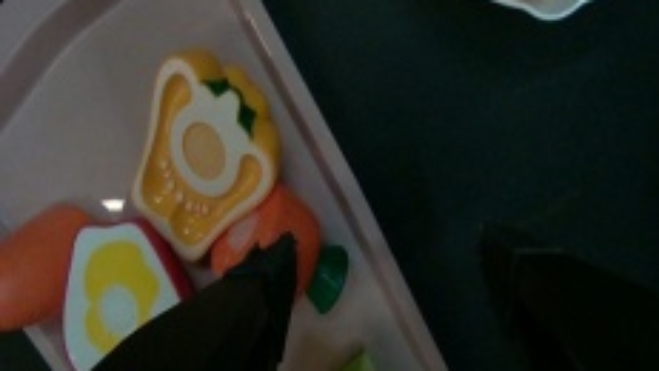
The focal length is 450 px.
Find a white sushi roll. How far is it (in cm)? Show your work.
Location: (115, 295)
Endpoints: (64, 317), (158, 244)
Size in pixels = sqrt((158 - 64)**2 + (317 - 244)**2) = 119 px
Actual size ~ 4.5 cm
Distance from the camera = focal length * actual size / size in pixels = 450 * 4.5 / 119 = 17.0 cm
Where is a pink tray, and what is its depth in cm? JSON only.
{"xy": [303, 132], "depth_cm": 17.7}
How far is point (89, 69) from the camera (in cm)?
17.4
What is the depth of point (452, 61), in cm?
17.5
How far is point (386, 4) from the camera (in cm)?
17.2
